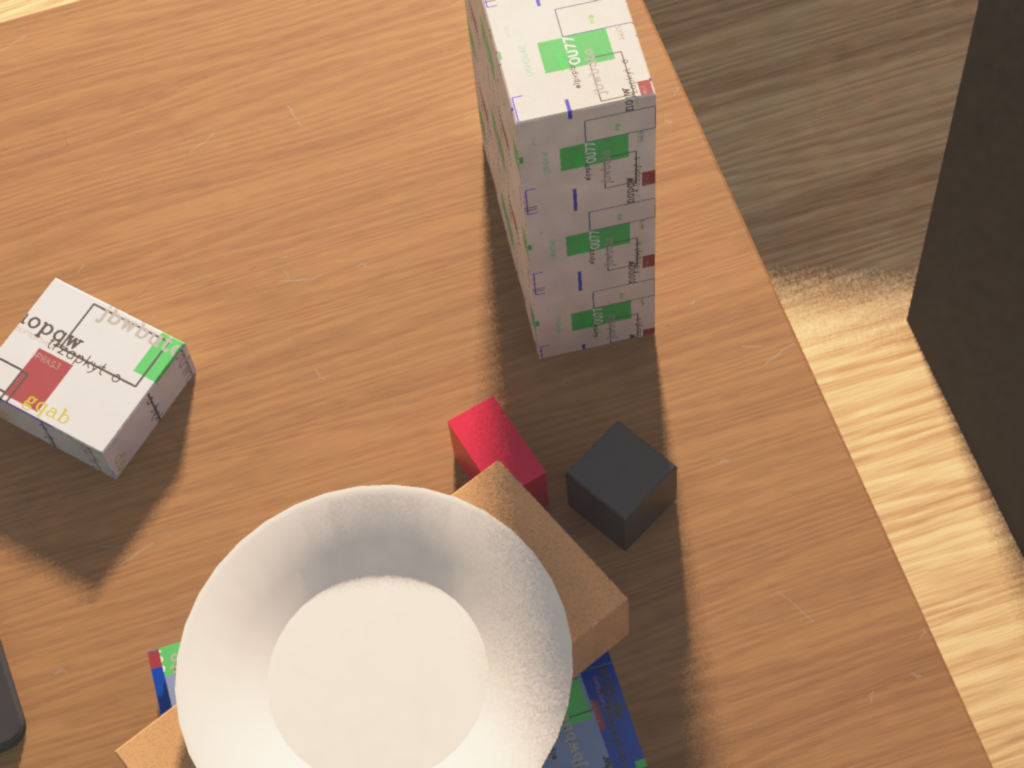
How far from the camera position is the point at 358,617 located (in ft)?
2.83

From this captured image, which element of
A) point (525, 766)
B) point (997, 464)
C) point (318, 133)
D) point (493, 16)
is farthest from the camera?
point (997, 464)

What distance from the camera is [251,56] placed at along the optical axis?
3.715 ft

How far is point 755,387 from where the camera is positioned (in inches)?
39.67

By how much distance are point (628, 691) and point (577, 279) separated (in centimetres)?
20.2

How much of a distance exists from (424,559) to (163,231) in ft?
1.00

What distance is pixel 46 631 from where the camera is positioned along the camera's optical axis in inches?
38.05

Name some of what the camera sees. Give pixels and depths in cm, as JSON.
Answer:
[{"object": "box", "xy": [89, 377], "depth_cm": 100.0}]

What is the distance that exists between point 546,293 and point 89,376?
23.9 centimetres

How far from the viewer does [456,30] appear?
1132 millimetres

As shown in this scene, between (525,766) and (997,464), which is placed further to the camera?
(997,464)

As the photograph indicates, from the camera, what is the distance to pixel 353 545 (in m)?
0.87

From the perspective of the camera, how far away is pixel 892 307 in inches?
74.41

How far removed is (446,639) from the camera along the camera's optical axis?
854 millimetres

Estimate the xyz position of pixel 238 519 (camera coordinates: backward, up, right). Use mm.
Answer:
(-990, -69, -139)

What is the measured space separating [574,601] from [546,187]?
18.8cm

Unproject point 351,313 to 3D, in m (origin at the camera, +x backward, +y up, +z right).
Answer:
(-1.044, 0.038, -0.086)
